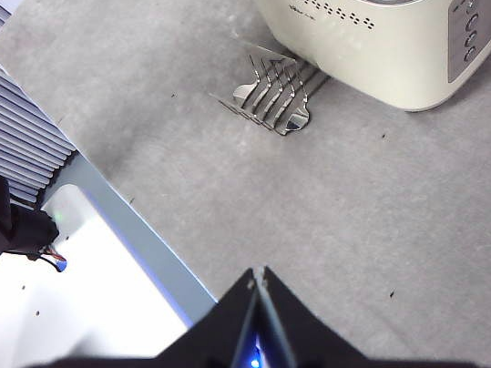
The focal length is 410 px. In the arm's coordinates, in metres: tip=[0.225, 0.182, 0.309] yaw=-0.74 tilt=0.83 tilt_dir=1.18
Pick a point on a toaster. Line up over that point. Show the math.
Toaster: pixel (404, 43)
Spot straight below the gripper: (367, 349)
Error right in the image ≈ 0.061 m
Error up in the image ≈ 0.216 m
Image right, in the arm's axes = (cos(yaw), sin(yaw)) = (cos(-0.74), sin(-0.74)) = (0.738, -0.674)
Image up, in the arm's axes = (-sin(yaw), cos(yaw)) = (0.674, 0.738)
Move = error right × image right + error up × image up = 0.061 × (0.738, -0.674) + 0.216 × (0.674, 0.738) = (0.191, 0.118) m
New position = tip + move = (0.225, 0.182) + (0.191, 0.118) = (0.416, 0.300) m
Distance to move = √(0.191² + 0.118²) = 0.225 m
Lined up already (within 0.02 m)? 0.225 ≥ 0.02, so no
